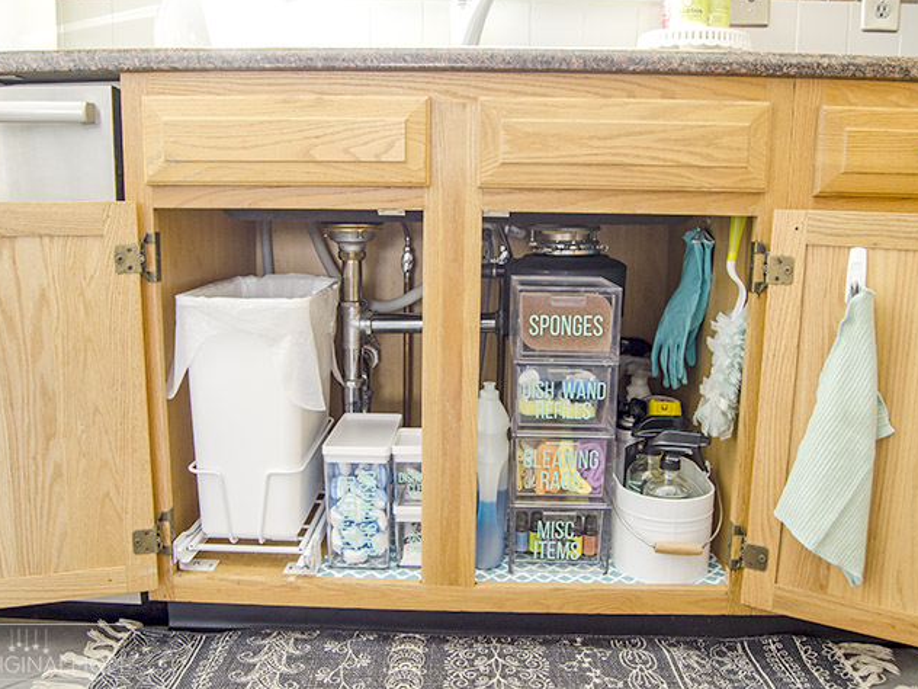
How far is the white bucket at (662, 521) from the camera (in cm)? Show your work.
Edges: (684, 457), (684, 584)
Real size ≈ 21.1 cm
Size in pixels = 584 - 457 = 127 px
Focal length ≈ 680 px
Depth = focal length · real size / size in pixels = 680 · 21.1 / 127 = 113.0 cm
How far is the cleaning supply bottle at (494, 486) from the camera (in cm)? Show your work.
Edges: (494, 381), (490, 569)
Real size ≈ 32.5 cm
Size in pixels = √((494 - 490)² + (569 - 381)²) = 188 px
Depth = focal length · real size / size in pixels = 680 · 32.5 / 188 = 117.6 cm
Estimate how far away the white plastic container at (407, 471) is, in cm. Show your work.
Edges: (407, 427), (407, 505)
Real size ≈ 13.7 cm
Size in pixels = 505 - 427 = 78 px
Depth = focal length · real size / size in pixels = 680 · 13.7 / 78 = 119.4 cm
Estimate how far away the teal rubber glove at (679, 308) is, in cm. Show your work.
Edges: (700, 227), (667, 388)
Real size ≈ 30.0 cm
Size in pixels = √((700 - 667)² + (388 - 227)²) = 164 px
Depth = focal length · real size / size in pixels = 680 · 30.0 / 164 = 124.4 cm
